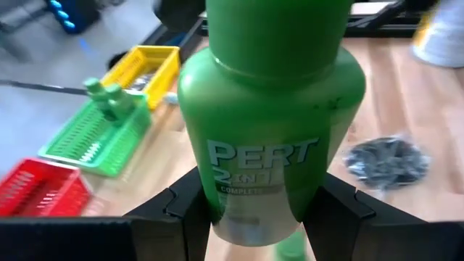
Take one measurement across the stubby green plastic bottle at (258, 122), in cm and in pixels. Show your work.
Physical size ~ 3.7 cm
Edges: (186, 122), (350, 122)
Size in pixels = 350 - 186 = 164 px
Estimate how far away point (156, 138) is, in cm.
41.8
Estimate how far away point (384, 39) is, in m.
0.51
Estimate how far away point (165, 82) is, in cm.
48.7
